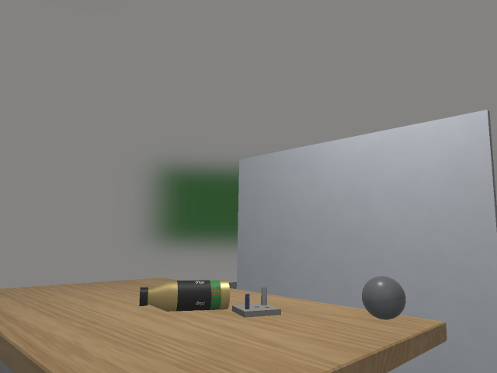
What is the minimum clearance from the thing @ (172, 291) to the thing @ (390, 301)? around 0.22 m
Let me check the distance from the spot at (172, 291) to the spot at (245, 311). around 0.13 m
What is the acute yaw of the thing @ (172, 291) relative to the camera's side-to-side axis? around 16 deg
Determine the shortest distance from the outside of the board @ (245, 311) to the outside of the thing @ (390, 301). around 0.13 m
